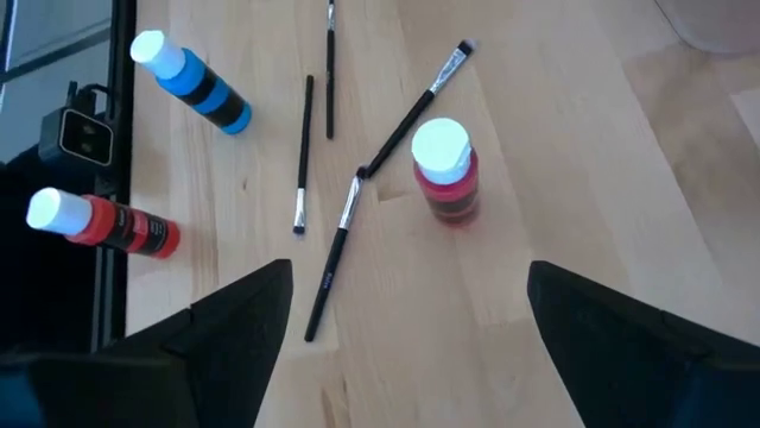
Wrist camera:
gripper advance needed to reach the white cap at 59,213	5.1 inches
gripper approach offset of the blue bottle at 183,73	7.6 inches
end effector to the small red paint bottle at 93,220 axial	5.7 inches
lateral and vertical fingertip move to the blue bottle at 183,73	left by 5.9 inches; up by 2.0 inches
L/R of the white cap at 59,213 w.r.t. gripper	left
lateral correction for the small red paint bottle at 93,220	left
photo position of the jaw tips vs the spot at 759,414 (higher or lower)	higher
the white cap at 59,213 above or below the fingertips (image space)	above
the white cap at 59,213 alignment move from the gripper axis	left by 8.3 inches; down by 1.2 inches
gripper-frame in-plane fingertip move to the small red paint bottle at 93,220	left by 8.0 inches; down by 1.6 inches
